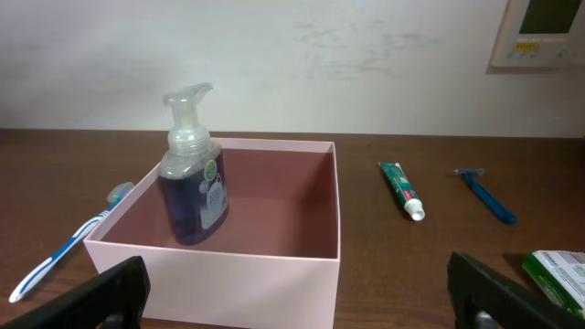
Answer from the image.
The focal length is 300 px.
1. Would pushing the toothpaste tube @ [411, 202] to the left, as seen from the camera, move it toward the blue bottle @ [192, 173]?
Yes.
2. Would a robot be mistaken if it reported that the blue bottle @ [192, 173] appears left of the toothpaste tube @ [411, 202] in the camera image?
No.
